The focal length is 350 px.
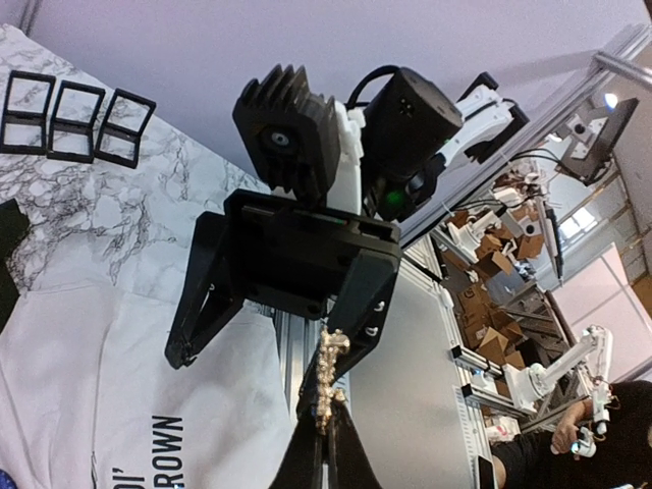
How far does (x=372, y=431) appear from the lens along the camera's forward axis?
1.528 ft

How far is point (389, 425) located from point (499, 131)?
0.47 metres

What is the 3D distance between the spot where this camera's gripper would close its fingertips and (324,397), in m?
0.02

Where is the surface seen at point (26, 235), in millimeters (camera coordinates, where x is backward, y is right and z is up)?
(-279, -318, 4)

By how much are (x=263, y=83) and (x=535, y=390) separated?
1.07m

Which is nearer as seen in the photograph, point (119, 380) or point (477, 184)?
point (119, 380)

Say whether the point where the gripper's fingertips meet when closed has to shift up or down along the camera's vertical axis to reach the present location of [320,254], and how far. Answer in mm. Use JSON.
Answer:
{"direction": "up", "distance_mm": 45}

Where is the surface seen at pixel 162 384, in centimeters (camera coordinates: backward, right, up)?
(-30.0, -15.9, -14.4)

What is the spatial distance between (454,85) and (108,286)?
2.172 ft

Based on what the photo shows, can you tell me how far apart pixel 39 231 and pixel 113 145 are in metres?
0.20

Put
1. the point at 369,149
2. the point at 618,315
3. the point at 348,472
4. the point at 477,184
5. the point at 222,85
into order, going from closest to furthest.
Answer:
the point at 348,472 < the point at 369,149 < the point at 222,85 < the point at 477,184 < the point at 618,315

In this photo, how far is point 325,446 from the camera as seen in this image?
0.233 feet

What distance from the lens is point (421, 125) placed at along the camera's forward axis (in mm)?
195

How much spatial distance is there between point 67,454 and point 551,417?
120.18 inches

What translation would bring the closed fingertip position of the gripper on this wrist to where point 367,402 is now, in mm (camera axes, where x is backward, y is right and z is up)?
(-407, 68, -202)

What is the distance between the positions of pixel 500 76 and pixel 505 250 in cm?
405.0

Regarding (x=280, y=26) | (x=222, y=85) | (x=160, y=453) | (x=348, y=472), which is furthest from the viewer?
(x=222, y=85)

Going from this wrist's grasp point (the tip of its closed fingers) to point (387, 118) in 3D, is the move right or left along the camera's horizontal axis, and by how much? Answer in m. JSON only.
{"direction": "right", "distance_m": 0.039}

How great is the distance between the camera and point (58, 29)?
479 millimetres

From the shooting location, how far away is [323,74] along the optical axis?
0.59 m

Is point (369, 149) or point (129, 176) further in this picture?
point (129, 176)

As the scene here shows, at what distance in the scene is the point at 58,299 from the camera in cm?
27.2

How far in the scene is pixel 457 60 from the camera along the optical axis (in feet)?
1.87

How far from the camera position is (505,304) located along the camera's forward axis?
343.6cm

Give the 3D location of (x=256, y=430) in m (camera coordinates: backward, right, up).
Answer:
(-0.337, -0.073, -0.209)

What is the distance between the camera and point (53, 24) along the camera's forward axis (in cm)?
47.0

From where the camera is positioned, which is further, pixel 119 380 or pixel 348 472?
pixel 119 380
